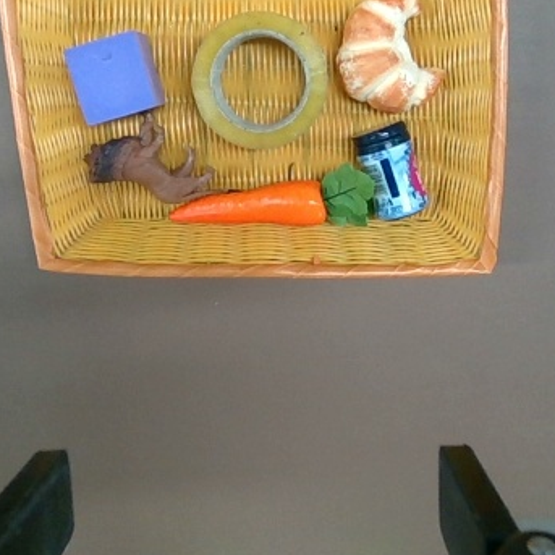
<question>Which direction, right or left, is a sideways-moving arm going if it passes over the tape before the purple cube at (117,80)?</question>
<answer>left</answer>
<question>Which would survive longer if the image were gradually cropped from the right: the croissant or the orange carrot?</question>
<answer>the orange carrot</answer>
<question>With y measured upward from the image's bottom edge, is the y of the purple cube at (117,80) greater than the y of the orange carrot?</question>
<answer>yes</answer>
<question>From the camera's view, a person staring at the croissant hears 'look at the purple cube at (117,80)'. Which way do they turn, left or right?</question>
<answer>left</answer>
